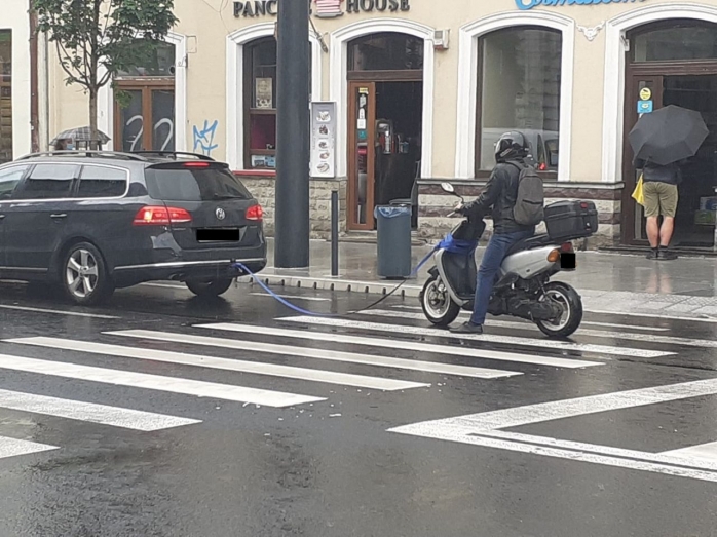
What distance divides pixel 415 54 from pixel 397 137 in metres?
1.40

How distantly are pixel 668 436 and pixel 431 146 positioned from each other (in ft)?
44.3

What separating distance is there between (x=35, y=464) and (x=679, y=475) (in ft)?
10.6

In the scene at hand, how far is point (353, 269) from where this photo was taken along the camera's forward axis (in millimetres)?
16953

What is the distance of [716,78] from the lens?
59.7ft

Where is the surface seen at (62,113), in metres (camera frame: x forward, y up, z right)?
(23.92, 2.90, -5.55)

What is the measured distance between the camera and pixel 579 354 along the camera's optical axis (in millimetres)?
10266

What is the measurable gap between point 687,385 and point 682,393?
1.23ft

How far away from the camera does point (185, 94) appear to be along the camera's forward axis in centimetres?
2244

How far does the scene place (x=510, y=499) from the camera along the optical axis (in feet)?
19.2

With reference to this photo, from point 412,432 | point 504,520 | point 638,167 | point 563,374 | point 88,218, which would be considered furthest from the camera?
point 638,167

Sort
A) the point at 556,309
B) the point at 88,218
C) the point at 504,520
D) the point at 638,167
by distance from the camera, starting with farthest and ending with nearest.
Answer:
the point at 638,167, the point at 88,218, the point at 556,309, the point at 504,520

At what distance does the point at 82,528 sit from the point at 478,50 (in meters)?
15.5

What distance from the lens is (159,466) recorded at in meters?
6.44

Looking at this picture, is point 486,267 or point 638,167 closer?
point 486,267

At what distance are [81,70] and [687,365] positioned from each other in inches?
626

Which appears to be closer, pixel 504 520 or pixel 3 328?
pixel 504 520

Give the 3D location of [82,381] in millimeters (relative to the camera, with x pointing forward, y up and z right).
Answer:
(8805, -779, -1901)

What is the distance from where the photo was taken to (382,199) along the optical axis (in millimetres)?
21297

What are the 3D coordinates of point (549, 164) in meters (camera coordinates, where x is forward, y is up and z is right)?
(19.53, 1.59, 2.91)

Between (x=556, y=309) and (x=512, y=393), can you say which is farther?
(x=556, y=309)

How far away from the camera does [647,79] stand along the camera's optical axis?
1869 cm

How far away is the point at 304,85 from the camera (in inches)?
669
